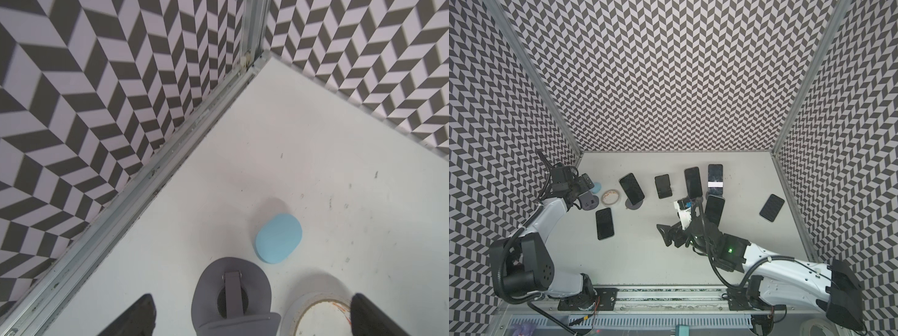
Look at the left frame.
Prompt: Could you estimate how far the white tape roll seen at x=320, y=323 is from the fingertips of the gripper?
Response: Approx. 17.8 cm

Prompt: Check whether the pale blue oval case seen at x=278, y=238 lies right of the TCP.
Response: Yep

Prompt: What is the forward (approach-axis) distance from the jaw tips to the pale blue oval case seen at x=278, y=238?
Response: Approx. 12.0 cm

